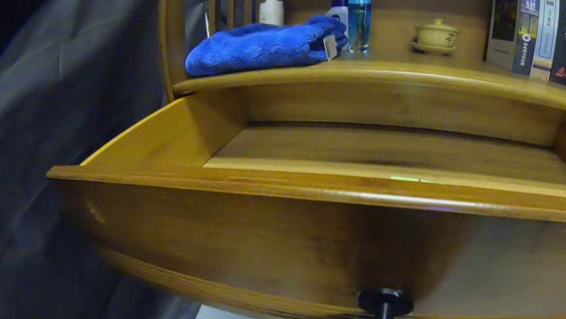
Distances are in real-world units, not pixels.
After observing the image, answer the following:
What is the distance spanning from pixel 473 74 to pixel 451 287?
262 mm

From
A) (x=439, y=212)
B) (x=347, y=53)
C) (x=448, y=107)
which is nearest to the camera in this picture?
(x=439, y=212)

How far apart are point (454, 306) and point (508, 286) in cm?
3.0

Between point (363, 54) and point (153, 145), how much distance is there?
0.319m

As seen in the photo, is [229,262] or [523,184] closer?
[229,262]

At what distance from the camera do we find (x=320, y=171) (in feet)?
1.025

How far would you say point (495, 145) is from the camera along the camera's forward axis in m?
0.312

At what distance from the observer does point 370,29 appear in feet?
1.743

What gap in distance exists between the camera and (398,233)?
0.306 ft

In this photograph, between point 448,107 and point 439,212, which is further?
point 448,107

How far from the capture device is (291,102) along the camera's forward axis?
0.423m

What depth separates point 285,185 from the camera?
0.104 meters

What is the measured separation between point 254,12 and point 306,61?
0.898 feet

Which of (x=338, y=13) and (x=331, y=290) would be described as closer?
(x=331, y=290)

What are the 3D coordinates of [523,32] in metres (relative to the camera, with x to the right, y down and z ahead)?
(0.306, -0.241, 0.276)

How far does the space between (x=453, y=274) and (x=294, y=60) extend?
10.51 inches

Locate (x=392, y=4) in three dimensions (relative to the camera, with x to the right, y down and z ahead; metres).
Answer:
(0.179, -0.374, 0.487)

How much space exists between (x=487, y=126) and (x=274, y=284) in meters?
0.362

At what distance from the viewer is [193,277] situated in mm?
168

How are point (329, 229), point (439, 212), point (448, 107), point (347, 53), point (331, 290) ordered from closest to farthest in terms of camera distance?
point (439, 212) < point (329, 229) < point (331, 290) < point (448, 107) < point (347, 53)

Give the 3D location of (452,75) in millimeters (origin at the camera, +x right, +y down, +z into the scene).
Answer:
(146, -99, 230)

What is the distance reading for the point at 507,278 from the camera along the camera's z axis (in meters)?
0.084

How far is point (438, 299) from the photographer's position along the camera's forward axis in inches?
4.10
